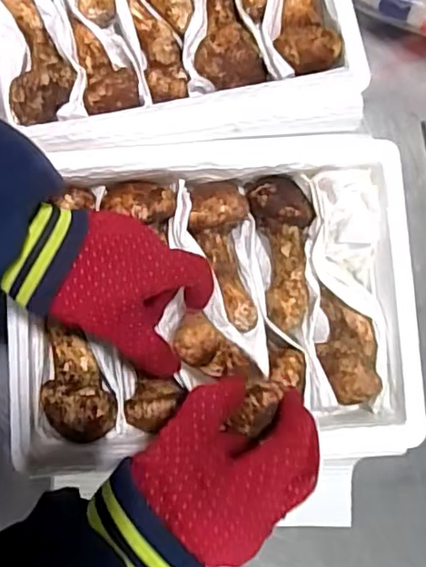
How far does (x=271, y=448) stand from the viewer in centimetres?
33.3

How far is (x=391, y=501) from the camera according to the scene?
552 mm

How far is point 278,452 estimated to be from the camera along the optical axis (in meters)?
0.331

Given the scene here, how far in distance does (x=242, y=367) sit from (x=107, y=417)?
0.351 feet

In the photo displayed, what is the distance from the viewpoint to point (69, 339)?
1.404 ft

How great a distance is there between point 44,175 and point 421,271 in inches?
14.90

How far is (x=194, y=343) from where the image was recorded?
388mm

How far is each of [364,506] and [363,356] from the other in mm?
189

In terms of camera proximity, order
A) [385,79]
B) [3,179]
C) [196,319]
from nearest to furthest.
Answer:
[3,179] < [196,319] < [385,79]

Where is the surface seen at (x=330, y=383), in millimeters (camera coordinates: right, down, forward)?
(86, 73, 441)

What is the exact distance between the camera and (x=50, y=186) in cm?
32.0

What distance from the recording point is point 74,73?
0.429m

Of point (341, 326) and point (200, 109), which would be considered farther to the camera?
point (341, 326)

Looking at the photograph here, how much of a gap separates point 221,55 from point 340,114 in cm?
10.0

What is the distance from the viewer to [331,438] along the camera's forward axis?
424mm

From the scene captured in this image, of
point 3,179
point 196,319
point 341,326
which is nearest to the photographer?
point 3,179

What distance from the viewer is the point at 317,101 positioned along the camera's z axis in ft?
1.347

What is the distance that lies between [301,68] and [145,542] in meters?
0.338

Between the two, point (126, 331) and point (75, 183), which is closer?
point (126, 331)

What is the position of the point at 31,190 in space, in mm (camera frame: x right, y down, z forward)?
(-101, -52, 312)

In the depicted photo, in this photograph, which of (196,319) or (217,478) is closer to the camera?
(217,478)

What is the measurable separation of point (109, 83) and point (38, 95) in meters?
0.054

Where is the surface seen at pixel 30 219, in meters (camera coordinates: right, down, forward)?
(-0.101, -0.036, 0.313)
